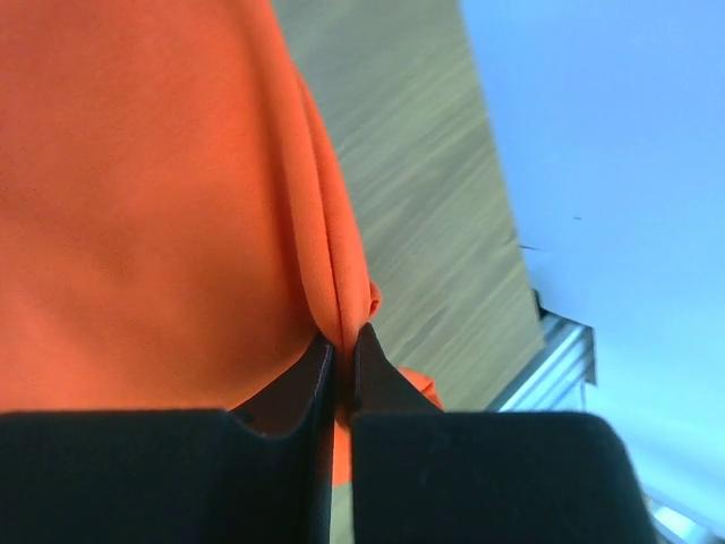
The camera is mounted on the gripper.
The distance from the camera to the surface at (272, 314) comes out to 6.0in.
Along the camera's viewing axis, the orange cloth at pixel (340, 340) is 5.1in out.
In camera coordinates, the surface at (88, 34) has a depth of 4.4in.
